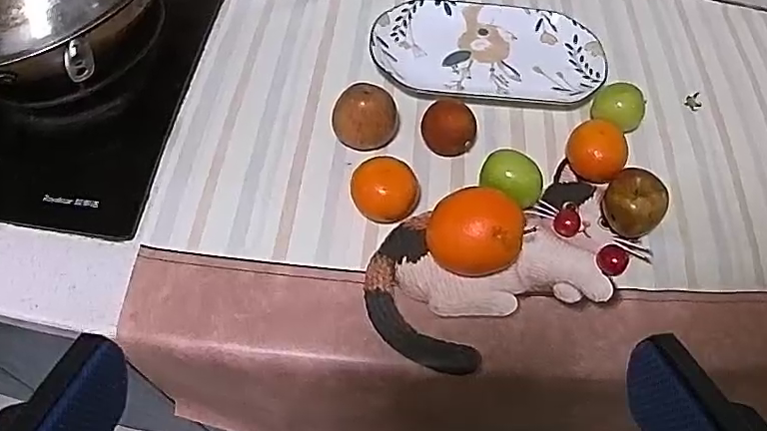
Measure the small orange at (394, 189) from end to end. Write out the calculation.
Real span ≈ 6.2 cm
Endpoints: (350, 189), (418, 189)
Span in pixels = 418 − 350 = 68 px
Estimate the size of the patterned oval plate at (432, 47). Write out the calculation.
Real span ≈ 27.8 cm
Endpoints: (370, 40), (606, 62)
Span in pixels = √((606 − 370)² + (62 − 40)²) = 237 px
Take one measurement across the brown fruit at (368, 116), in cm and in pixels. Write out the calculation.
Real span ≈ 6.5 cm
Endpoints: (332, 116), (397, 116)
Span in pixels = 397 − 332 = 65 px
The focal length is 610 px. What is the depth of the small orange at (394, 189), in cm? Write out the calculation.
Distance = focal length × real span ÷ span in pixels = 610 × 6.2 ÷ 68 = 55.6 cm
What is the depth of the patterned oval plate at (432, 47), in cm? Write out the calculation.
Distance = focal length × real span ÷ span in pixels = 610 × 27.8 ÷ 237 = 71.6 cm
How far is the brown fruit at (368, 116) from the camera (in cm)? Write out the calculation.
Distance = focal length × real span ÷ span in pixels = 610 × 6.5 ÷ 65 = 61.0 cm
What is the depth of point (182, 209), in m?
0.579
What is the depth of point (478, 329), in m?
0.506
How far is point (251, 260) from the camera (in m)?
0.546
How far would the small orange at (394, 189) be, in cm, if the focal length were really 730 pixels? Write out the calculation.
Distance = focal length × real span ÷ span in pixels = 730 × 6.2 ÷ 68 = 66.6 cm
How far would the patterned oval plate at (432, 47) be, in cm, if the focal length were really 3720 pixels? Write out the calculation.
Distance = focal length × real span ÷ span in pixels = 3720 × 27.8 ÷ 237 = 436.4 cm
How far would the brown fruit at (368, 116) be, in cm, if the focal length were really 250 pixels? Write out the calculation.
Distance = focal length × real span ÷ span in pixels = 250 × 6.5 ÷ 65 = 25.0 cm
